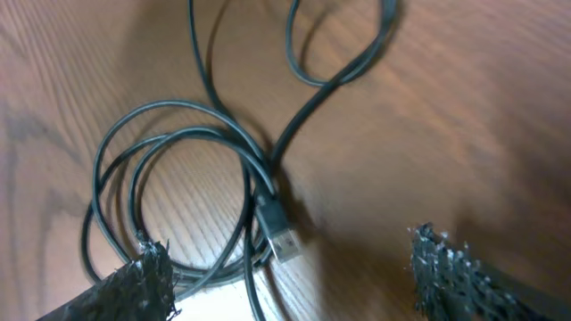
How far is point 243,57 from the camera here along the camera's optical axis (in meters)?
0.214

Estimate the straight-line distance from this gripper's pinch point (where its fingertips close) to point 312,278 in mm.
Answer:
69

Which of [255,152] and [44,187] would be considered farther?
[44,187]

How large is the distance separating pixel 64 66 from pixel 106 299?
0.277 meters

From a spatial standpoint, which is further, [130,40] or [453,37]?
[130,40]

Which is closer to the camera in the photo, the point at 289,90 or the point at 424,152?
the point at 424,152

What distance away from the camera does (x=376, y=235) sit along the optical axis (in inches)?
6.07

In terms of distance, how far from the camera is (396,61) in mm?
184

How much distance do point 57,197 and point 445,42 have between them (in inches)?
11.48

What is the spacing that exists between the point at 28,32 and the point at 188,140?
0.242 metres

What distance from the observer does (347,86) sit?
18.6 centimetres

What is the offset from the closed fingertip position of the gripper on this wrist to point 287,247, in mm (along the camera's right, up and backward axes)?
(3, -10, -52)

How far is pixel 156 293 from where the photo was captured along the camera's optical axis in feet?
0.288

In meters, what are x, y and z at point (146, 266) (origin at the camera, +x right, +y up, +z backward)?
(-0.039, -0.031, -0.083)

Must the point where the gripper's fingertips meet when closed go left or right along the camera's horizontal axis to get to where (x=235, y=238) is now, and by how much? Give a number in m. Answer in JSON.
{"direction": "left", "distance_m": 0.026}

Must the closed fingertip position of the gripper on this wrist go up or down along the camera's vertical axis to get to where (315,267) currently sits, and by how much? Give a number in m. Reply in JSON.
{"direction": "down", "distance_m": 0.024}

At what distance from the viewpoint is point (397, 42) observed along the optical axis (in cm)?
18.7

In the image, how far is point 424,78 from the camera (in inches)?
6.92

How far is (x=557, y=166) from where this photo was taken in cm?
14.4

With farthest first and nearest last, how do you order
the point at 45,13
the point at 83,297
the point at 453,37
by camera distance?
1. the point at 45,13
2. the point at 453,37
3. the point at 83,297

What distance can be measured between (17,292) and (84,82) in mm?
166

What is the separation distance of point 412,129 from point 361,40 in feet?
0.236

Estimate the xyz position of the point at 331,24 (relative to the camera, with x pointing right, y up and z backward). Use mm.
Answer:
(34, 96, -204)

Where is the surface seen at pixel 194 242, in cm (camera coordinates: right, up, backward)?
(-5.5, -5.1, -17.8)

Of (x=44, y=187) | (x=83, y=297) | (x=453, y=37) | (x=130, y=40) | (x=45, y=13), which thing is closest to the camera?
(x=83, y=297)

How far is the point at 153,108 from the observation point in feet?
0.718

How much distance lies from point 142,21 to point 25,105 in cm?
13.0
